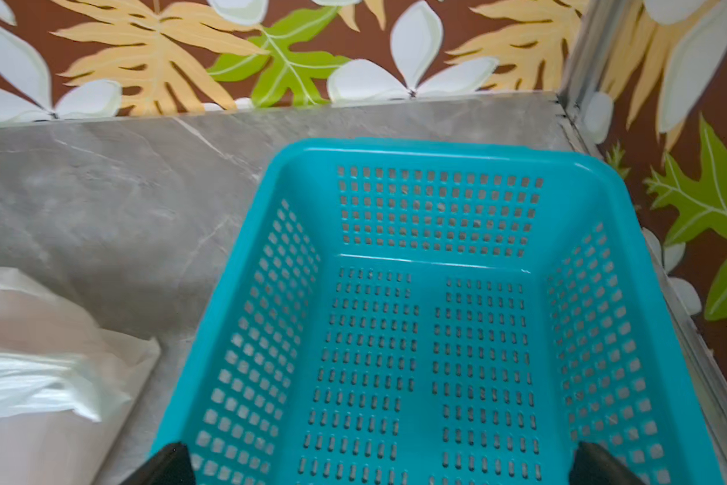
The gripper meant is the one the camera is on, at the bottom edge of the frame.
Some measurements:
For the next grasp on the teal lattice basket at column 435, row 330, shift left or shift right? Right
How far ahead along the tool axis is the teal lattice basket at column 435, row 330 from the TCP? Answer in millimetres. ~205 mm
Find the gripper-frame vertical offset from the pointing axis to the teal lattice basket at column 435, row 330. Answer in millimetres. 124 mm down
